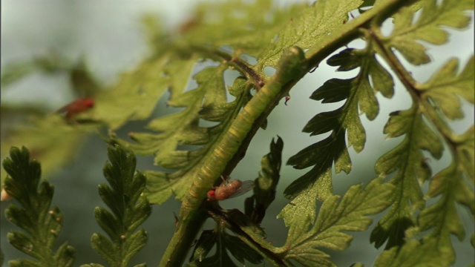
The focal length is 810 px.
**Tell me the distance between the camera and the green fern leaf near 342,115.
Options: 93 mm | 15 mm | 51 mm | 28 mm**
51 mm

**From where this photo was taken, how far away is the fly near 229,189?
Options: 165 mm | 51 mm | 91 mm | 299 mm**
51 mm

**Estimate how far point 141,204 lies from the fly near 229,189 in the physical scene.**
6 mm.

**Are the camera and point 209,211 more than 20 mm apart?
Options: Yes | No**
Yes

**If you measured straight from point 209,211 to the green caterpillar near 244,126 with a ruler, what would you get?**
6 mm.

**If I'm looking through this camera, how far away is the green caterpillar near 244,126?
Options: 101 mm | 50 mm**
50 mm

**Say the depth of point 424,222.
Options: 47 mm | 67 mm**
47 mm

